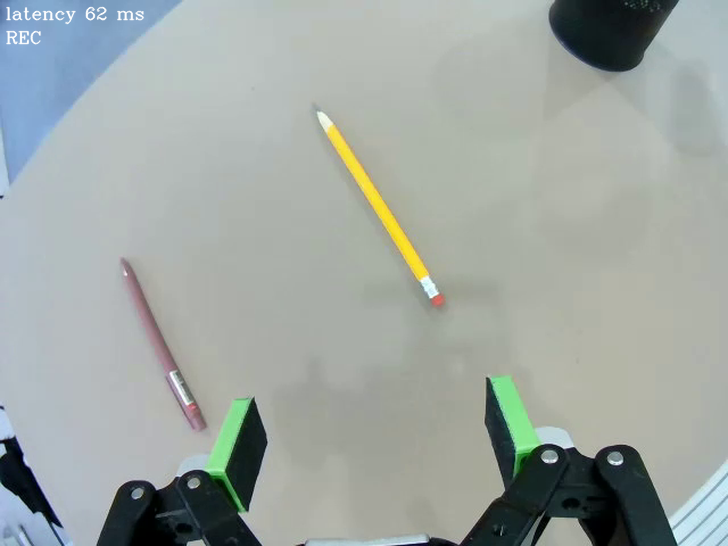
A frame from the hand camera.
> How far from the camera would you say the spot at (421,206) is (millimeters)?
About 254 millimeters from the camera.
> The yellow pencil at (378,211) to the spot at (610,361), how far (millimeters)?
176 millimeters
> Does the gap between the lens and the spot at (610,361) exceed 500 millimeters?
No.
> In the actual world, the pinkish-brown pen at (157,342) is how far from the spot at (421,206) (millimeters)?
Close to 208 millimeters.
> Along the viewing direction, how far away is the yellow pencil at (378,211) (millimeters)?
I'd say 253 millimeters.
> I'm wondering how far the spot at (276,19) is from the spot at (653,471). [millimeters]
Best guess: 445 millimeters.
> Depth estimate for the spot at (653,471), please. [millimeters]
It's 212 millimeters away.
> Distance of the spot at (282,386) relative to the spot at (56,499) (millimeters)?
I get 296 millimeters.
